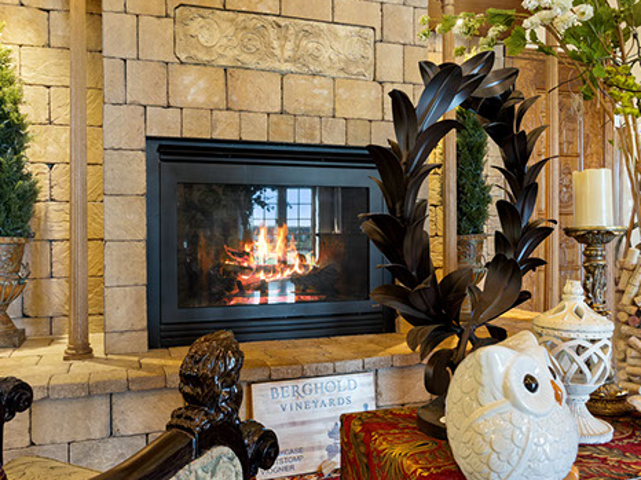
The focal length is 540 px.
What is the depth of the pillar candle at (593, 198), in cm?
124.2
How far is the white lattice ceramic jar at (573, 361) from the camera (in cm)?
102.4
